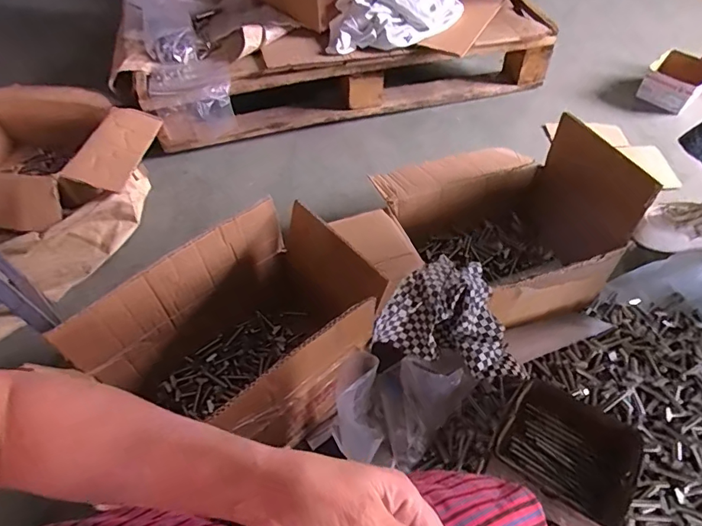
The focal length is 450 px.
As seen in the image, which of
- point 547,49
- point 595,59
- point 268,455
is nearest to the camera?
point 268,455

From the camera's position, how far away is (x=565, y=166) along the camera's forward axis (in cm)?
82.8

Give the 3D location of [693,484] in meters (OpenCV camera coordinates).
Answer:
(0.459, 0.298, 0.596)

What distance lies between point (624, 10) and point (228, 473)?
7.252 ft

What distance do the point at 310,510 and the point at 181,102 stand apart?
3.461 feet

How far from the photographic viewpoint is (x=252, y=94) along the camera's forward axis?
1.150m

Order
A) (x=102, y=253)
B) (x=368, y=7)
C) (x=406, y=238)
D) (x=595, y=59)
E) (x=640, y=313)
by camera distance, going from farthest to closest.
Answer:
(x=595, y=59)
(x=368, y=7)
(x=102, y=253)
(x=640, y=313)
(x=406, y=238)

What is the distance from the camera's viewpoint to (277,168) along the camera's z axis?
3.689ft

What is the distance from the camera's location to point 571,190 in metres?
0.832

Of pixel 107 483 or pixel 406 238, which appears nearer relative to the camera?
pixel 107 483

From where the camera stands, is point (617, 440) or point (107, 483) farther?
point (617, 440)

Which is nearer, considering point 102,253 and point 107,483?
point 107,483

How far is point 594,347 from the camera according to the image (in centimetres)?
74.5

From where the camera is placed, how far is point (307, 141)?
4.087ft

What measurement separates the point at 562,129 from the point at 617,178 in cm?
13.8

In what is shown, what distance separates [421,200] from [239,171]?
0.496 metres

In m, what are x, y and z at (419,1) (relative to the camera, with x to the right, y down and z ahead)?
(0.176, -0.670, 1.153)

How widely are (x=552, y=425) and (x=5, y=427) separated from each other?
60.5 cm

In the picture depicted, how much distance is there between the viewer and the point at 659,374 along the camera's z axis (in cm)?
70.1

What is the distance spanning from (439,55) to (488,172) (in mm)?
513

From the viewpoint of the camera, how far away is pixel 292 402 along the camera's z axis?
59.9 cm

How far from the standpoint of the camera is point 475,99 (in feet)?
4.399

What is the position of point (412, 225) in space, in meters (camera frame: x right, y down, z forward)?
(0.124, -0.075, 0.904)
